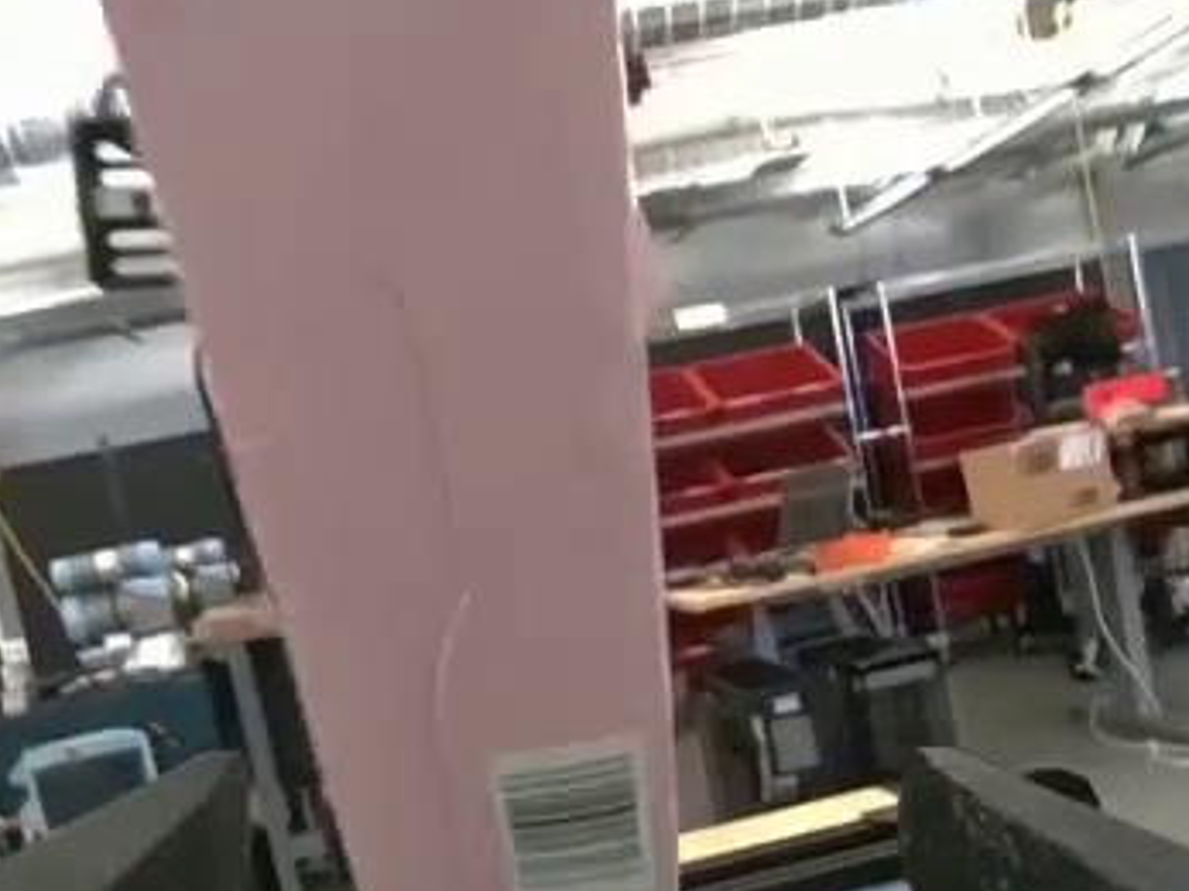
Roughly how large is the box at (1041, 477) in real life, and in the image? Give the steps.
Physical span ≈ 40.7 cm
Edge pixels: (970, 498), (1109, 458)
Span in the image = √((1109 - 970)² + (498 - 458)²) = 145 px
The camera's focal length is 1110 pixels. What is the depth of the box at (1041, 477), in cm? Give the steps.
Depth = focal length × physical span / span in the image = 1110 × 40.7 / 145 = 311.6 cm
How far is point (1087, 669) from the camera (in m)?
3.666
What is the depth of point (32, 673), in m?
2.893
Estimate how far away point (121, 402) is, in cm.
458.3
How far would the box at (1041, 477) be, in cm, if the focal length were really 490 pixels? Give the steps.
Depth = focal length × physical span / span in the image = 490 × 40.7 / 145 = 137.5 cm
